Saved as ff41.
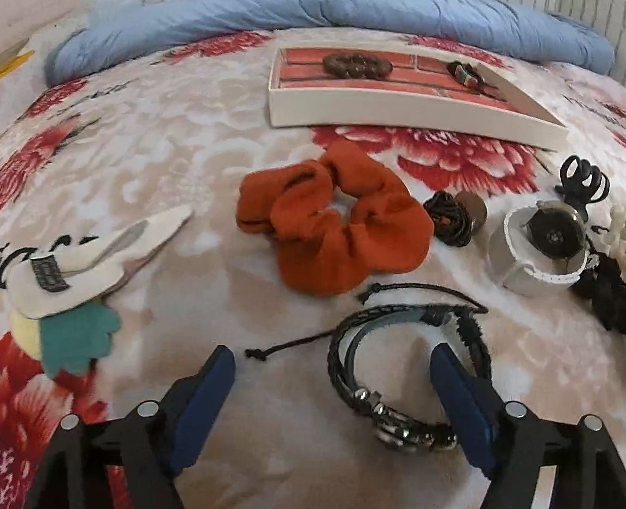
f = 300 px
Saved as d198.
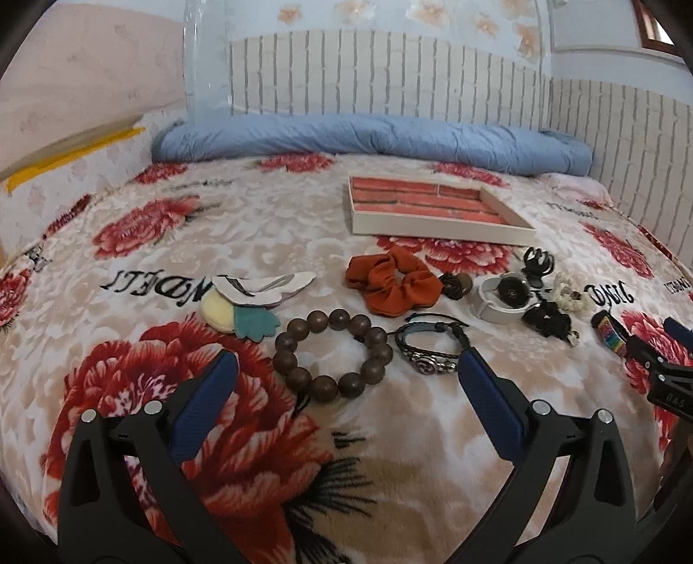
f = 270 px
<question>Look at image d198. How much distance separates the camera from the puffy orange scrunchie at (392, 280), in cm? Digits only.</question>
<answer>26.1</answer>
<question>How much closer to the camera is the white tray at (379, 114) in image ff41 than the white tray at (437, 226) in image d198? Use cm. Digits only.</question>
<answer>14.2</answer>
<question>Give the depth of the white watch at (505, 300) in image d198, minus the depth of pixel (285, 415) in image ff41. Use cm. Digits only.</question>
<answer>17.5</answer>
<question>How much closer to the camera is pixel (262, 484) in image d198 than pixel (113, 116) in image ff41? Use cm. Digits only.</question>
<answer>19.5</answer>
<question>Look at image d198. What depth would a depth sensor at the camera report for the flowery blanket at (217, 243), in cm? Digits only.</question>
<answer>35.6</answer>
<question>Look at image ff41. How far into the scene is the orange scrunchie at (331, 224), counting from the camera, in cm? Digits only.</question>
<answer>13.6</answer>
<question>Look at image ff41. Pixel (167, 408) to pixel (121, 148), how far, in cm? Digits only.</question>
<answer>27.4</answer>
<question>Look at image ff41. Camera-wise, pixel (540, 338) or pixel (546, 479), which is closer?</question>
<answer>pixel (546, 479)</answer>
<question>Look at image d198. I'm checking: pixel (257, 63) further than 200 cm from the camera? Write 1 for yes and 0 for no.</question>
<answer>0</answer>
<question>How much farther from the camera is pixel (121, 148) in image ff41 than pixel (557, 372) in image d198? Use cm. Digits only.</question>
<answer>7.0</answer>
